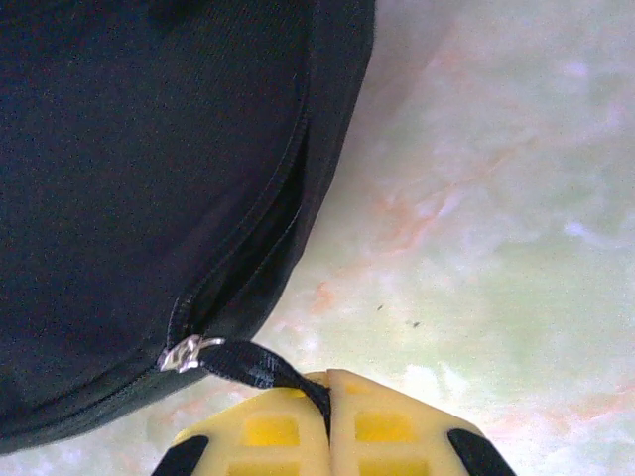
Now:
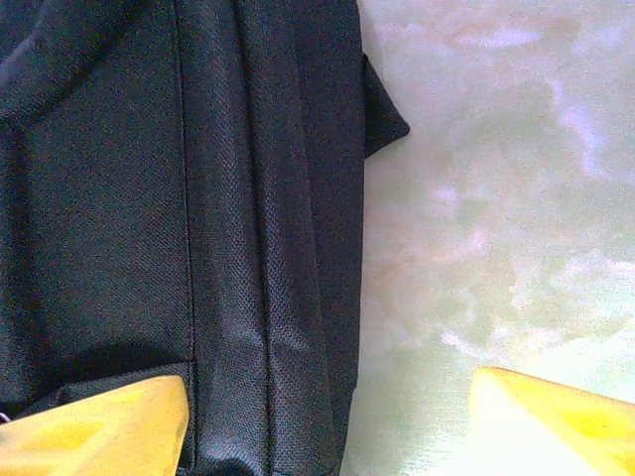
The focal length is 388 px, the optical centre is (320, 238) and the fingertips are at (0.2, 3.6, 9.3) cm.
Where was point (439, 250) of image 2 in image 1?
[562, 132]
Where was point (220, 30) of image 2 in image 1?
out of view
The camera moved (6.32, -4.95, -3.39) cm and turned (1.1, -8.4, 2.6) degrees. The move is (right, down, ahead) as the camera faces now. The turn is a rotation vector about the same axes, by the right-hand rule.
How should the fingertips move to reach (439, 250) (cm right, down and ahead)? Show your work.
In image 1: (562, 132)
Lens distortion: small
Without the rotation = (562, 132) rotated by (-1.1, 8.4, -2.6) degrees = (642, 115)
Disparity in x = 642 − 439 = 203 px
Pixels from centre = 642 − 320 = 322 px
Depth = (focal length × move right − pixels from centre × move ahead) ÷ disparity = (388 × 6.32 − 322 × (-3.39)) ÷ 203 = (2452.16 − (-1091.58)) ÷ 203 = 3543.74 ÷ 203 = 17.5 cm
Right of the camera = (x − centre x) × depth ÷ focal length = (439 − 320) × 17.5 ÷ 388 = 5.4 cm
Down from the camera = (y − centre y) × depth ÷ focal length = (250 − 238) × 17.5 ÷ 388 = 0.5 cm
From the fingertips = (right, down, depth) − fingertips = (5.4, 0.5, 17.5) − (0.2, 3.6, 9.3) = (5.2, -3.1, 8.2) cm
Between the fingers? no
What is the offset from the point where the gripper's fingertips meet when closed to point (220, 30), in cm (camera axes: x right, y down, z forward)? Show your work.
In image 1: out of view, so can't triangulate
Depth by eye ≈ 13.0 cm
Right of the camera = (x − centre x) × depth ÷ focal length = (220 − 320) × 13.0 ÷ 388 = -3.4 cm
Down from the camera = (y − centre y) × depth ÷ focal length = (30 − 238) × 13.0 ÷ 388 = -7.0 cm
From the fingertips = (right, down, depth) − fingertips = (-3.4, -7.0, 13.0) − (0.2, 3.6, 9.3) = (-3.6, -10.6, 3.7) cm
Between the fingers? no
